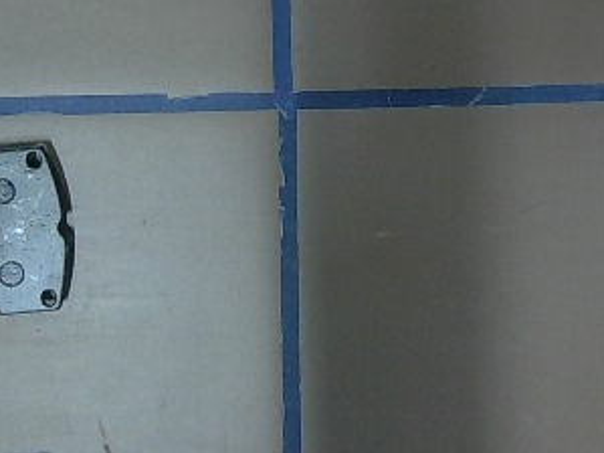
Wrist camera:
Question: What's the depth of pixel (x=435, y=255) in this frame? Reply in plain English.
Answer: The z-distance from the camera to pixel (x=435, y=255) is 0.519 m.

Question: How far apart are pixel (x=449, y=247) and pixel (x=435, y=255) in real space, point to point? Reply in plain English.
Answer: Taking depth into account, pixel (x=449, y=247) and pixel (x=435, y=255) are 0.009 m apart.

Question: How far is pixel (x=306, y=221) from where the picture was taken? Reply in plain English.
Answer: From the look of it, pixel (x=306, y=221) is 0.511 m from the camera.

Question: Based on this photo, what's the distance between pixel (x=152, y=312) and pixel (x=582, y=100)? Reply in plain English.
Answer: Straight-line distance, pixel (x=152, y=312) to pixel (x=582, y=100): 0.260 m.

Question: Tell me if pixel (x=29, y=148) is beyond 0.3 m from the camera. Write 1 for yes and 0 for no.
Answer: 1

